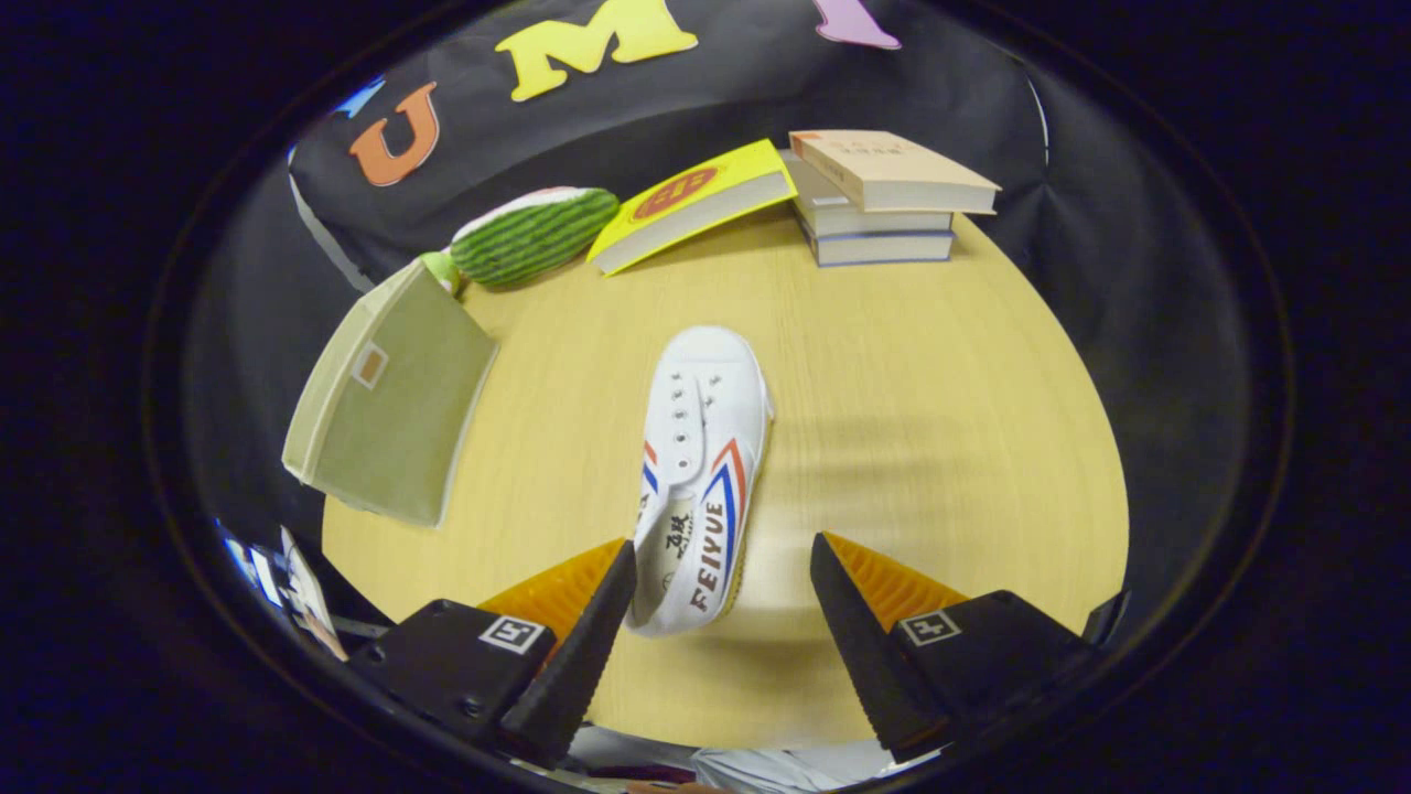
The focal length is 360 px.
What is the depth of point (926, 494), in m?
0.19
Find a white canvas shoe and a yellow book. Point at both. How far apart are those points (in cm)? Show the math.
White canvas shoe: at (708, 404), depth ≈ 22.1 cm
Yellow book: at (736, 183), depth ≈ 29.1 cm
Gap across the image ≈ 25.3 cm
Depth gap = 29.1 − 22.1 = 7.0 cm
Straight-line distance = √(gap across the image² + depth gap²) = √(25.3² + 7.0²) = 26.3 cm
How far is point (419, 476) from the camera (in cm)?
25.9
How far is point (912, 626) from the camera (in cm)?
6.2
